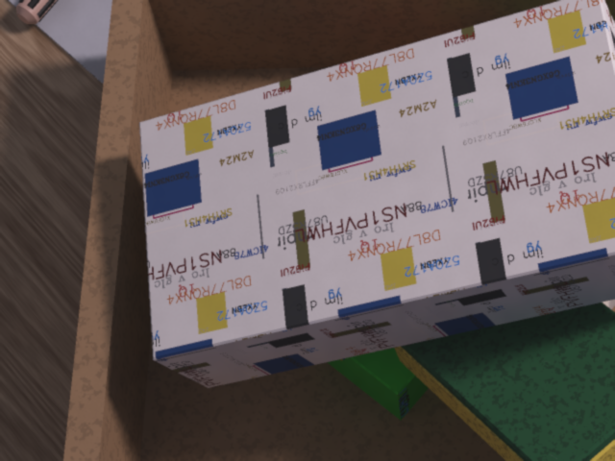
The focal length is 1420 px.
Has the spot at (350, 391) got more than 50 cm of space between it and the camera? Write 1 for yes and 0 for no.
1
Which is further into the scene, the spot at (63, 352) or the spot at (364, 227)?
the spot at (63, 352)
Give me the direct distance from the spot at (337, 127) to the spot at (63, 352). I need it in centimetres. A rough figure will do.
around 19 cm
Camera-to-spot at (65, 387) range? I need it in centimetres. A rough figure will do.
around 64 cm
